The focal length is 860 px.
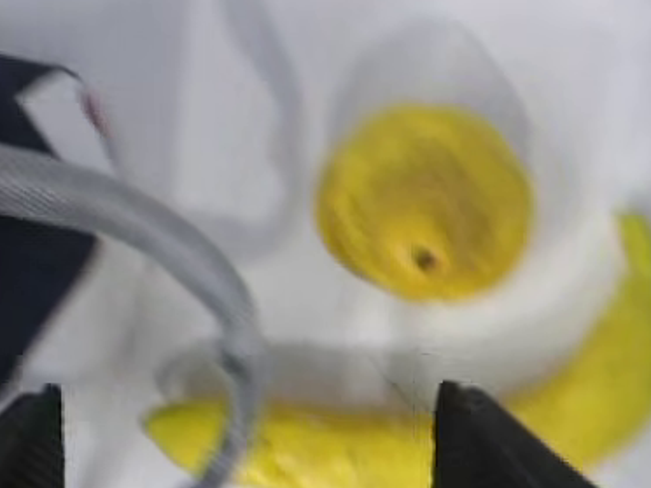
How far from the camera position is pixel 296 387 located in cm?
33.7

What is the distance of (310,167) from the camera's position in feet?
1.10

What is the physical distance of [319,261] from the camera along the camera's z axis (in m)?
0.33

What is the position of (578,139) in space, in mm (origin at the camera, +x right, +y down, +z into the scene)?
(84, -35, 298)

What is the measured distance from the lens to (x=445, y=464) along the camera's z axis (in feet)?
0.37

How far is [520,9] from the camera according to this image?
12.05 inches

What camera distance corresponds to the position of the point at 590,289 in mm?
294

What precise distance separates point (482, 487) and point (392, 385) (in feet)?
0.72

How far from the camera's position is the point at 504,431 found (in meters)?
0.10

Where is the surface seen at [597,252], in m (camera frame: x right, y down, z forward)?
(0.089, 0.003, 0.293)

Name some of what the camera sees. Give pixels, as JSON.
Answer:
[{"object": "pear", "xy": [424, 200]}]

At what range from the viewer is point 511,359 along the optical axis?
0.993 ft

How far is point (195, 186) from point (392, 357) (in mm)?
110

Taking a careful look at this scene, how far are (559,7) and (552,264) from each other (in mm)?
87

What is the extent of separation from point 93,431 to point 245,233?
0.12m
